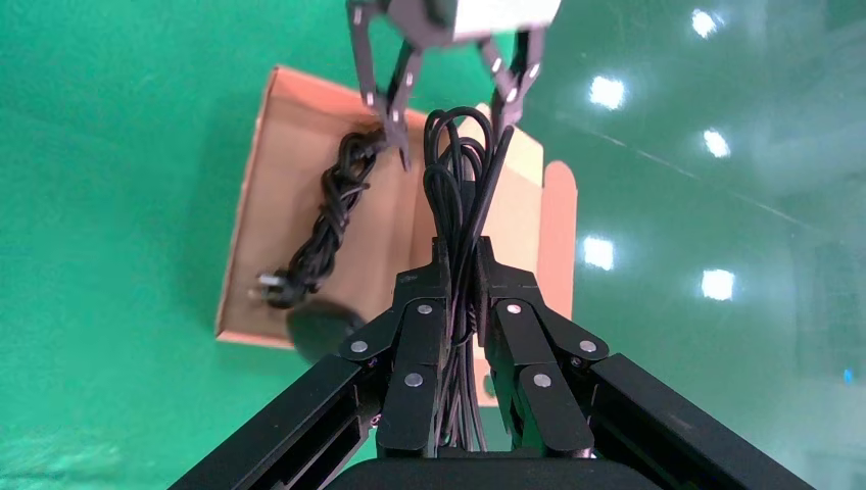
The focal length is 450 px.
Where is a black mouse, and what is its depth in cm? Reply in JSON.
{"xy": [322, 327], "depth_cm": 40.8}
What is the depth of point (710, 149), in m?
0.757
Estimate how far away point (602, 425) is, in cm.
9.5
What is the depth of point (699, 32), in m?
0.795
